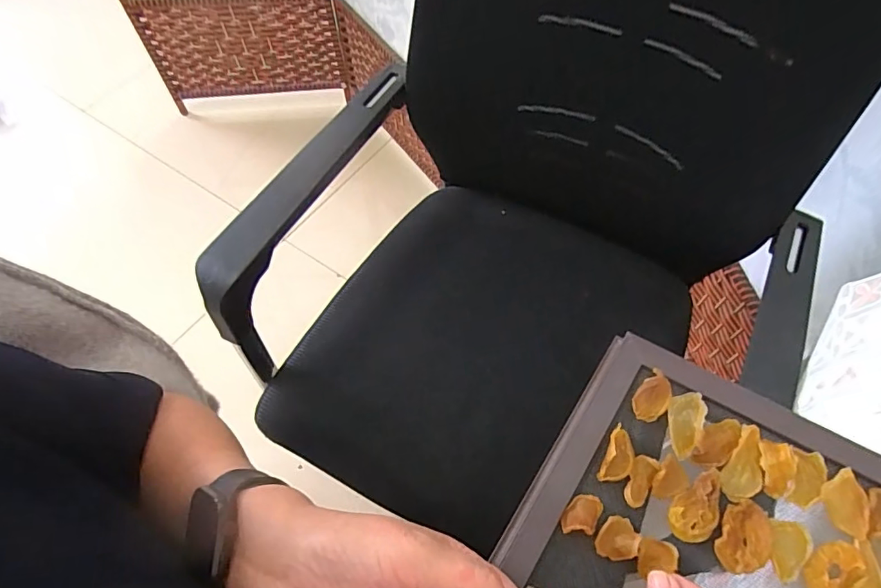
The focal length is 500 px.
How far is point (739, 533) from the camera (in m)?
0.265
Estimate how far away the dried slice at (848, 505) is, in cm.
26.7
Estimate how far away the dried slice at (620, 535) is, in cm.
26.9
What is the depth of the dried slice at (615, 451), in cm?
28.4
